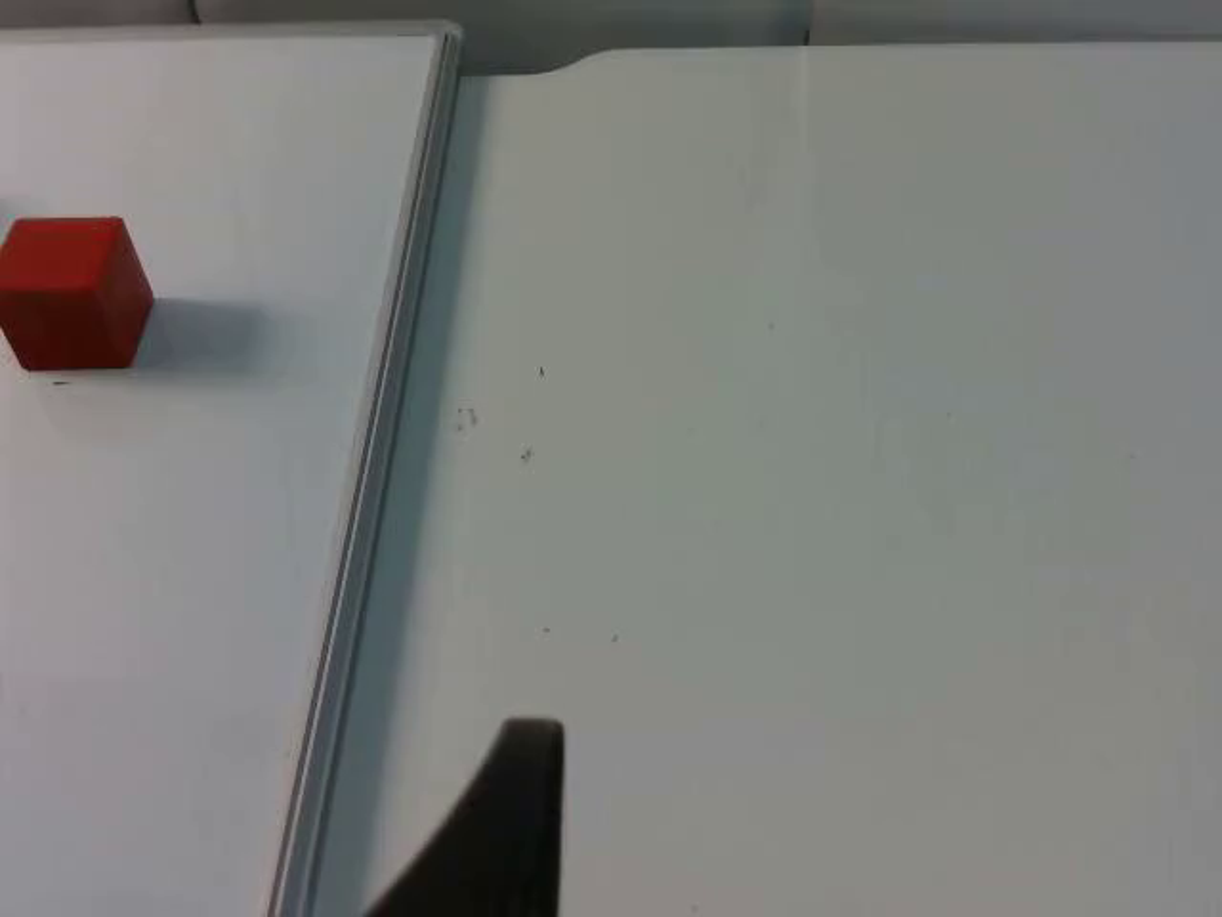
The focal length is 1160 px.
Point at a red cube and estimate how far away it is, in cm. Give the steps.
Position in the image: (75, 291)
Opposite edges: (77, 218), (77, 369)
Size in pixels = 369 - 218 = 151 px
Actual size ≈ 6.9 cm
Distance from the camera = focal length · actual size / size in pixels = 1160 · 6.9 / 151 = 53.0 cm
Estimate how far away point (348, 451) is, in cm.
51.7
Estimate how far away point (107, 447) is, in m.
0.52
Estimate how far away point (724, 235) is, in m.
0.62
